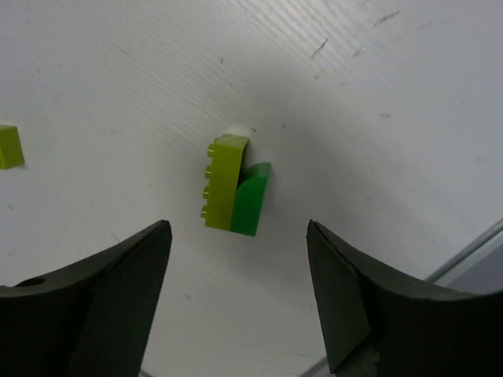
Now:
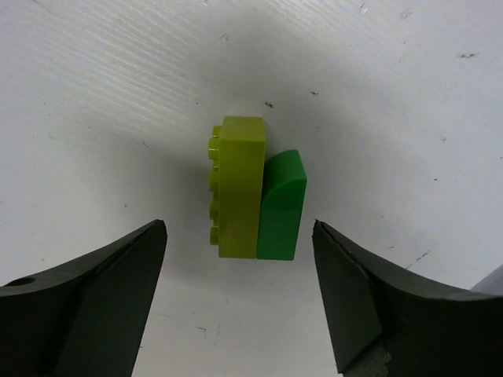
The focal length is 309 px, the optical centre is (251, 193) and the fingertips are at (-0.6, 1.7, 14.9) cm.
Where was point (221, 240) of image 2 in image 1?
[207, 215]
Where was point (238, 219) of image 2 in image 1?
[220, 200]
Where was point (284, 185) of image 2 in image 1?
[251, 180]
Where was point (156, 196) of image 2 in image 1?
[170, 180]
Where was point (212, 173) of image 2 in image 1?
[208, 167]
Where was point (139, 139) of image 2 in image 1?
[167, 140]
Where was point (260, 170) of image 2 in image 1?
[237, 170]
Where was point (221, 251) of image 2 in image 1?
[206, 222]
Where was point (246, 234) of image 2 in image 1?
[224, 212]
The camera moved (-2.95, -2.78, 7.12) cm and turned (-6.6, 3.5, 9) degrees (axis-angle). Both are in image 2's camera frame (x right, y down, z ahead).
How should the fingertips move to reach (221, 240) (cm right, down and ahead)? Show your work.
Same point in image 1: (207, 215)
Lens distortion: small
Corrected for the turn = (207, 215) rotated by (6.6, -3.5, -9) degrees = (189, 188)
Disparity in y = 188 - 240 = -52 px
Pixels from centre = 188 - 193 = -5 px
Depth = (focal length * move down - pixels from centre * move ahead) / disparity = (309 * (-2.78) - (-5) * 7.12) / (-52) = (-859.02 - (-35.6)) / (-52) = -823.42 / (-52) = 15.8 cm
Right of the camera = (x - centre x) * depth / focal length = (221 - 251) * 15.8 / 309 = -1.5 cm
Down from the camera = (y - centre y) * depth / focal length = (240 - 193) * 15.8 / 309 = 2.4 cm
Offset = (right, down, depth) - fingertips = (-1.5, 2.4, 15.8) - (-0.6, 1.7, 14.9) = (-0.9, 0.7, 0.9) cm
If I closed now, would that point be between the fingertips? maybe
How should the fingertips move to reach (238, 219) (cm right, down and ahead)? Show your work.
Same point in image 1: (220, 200)
Lens distortion: small
Corrected for the turn = (220, 200) rotated by (6.6, -3.5, -9) degrees = (199, 171)
Disparity in y = 171 - 219 = -48 px
Pixels from centre = 171 - 193 = -22 px
Depth = (focal length * move down - pixels from centre * move ahead) / disparity = (309 * (-2.78) - (-22) * 7.12) / (-48) = (-859.02 - (-156.64)) / (-48) = -702.38 / (-48) = 14.6 cm
Right of the camera = (x - centre x) * depth / focal length = (238 - 251) * 14.6 / 309 = -0.6 cm
Down from the camera = (y - centre y) * depth / focal length = (219 - 193) * 14.6 / 309 = 1.2 cm
Offset = (right, down, depth) - fingertips = (-0.6, 1.2, 14.6) - (-0.6, 1.7, 14.9) = (0.0, -0.5, -0.3) cm
If I closed now, would that point be between the fingertips? yes
